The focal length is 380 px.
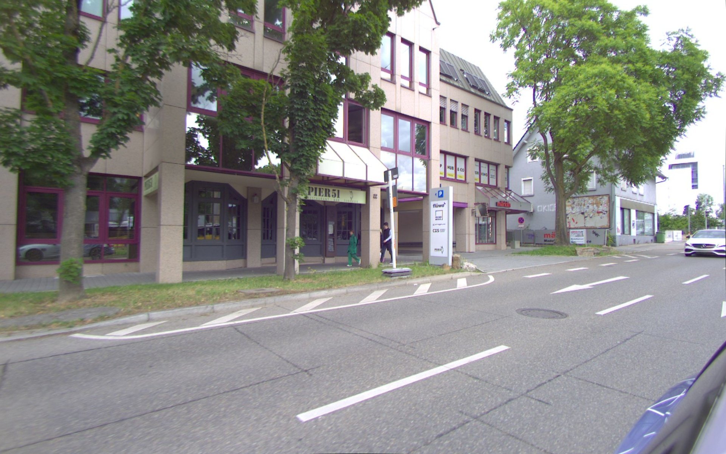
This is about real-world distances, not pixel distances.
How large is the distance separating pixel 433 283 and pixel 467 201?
1576 cm

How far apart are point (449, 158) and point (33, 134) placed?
20.7m

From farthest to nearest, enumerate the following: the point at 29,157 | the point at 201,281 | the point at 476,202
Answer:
the point at 476,202, the point at 201,281, the point at 29,157

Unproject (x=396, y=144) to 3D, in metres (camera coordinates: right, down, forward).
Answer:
(1.63, -3.25, 16.20)

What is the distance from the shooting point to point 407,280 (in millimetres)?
9890

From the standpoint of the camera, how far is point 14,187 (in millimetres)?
10876

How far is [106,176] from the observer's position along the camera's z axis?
12878 mm

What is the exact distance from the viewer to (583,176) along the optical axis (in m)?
25.5

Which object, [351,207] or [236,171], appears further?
[351,207]

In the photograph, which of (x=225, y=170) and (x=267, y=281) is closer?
(x=267, y=281)

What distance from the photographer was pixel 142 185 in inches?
508

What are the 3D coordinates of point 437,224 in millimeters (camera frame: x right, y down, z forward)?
(3104, 90, 14746)

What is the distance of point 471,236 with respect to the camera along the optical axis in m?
24.4

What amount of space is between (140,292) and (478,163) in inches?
887

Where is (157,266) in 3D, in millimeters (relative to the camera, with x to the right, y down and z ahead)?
(-5715, 1193, 10662)

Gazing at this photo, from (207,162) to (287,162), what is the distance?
2.75 metres

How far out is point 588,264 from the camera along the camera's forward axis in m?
14.7

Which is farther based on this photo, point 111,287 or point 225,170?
point 225,170

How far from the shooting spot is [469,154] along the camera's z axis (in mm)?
24642

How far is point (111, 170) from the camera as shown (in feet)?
40.8

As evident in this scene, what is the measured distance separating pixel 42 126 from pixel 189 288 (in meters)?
3.89

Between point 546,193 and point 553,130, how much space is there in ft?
39.6

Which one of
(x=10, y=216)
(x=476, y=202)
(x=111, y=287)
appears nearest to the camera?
(x=111, y=287)
